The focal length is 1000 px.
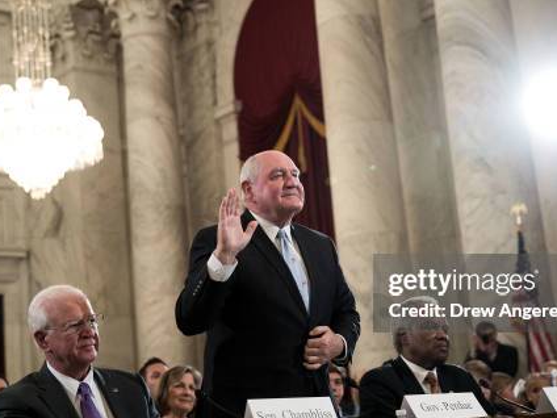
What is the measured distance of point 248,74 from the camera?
505 inches

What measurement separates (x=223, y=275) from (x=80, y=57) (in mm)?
11245

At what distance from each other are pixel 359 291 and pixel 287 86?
3698 millimetres

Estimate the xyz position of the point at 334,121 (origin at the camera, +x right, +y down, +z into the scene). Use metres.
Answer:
(0.55, -0.86, 9.81)

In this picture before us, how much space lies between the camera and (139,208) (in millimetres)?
12495

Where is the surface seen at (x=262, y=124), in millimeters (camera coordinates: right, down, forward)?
(-206, -1064, 12510)

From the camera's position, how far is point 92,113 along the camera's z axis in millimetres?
13898

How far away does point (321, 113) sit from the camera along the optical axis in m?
11.6

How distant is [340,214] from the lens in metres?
9.65

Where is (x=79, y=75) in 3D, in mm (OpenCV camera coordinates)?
(-2775, -1860, 13955)

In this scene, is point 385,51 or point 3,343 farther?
point 3,343

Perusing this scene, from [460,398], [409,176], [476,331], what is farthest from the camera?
[409,176]

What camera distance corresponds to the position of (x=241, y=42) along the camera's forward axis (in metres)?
13.0

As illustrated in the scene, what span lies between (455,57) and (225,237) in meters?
5.81

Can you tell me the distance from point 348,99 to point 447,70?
1328mm

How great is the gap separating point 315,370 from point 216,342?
1.23ft

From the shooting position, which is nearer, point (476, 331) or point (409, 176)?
point (476, 331)

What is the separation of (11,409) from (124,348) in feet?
33.0

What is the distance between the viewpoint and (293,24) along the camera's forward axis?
12128mm

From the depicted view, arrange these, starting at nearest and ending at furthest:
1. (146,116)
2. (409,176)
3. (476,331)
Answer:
1. (476,331)
2. (409,176)
3. (146,116)

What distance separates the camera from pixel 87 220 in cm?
1344

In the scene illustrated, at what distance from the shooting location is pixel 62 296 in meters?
3.55
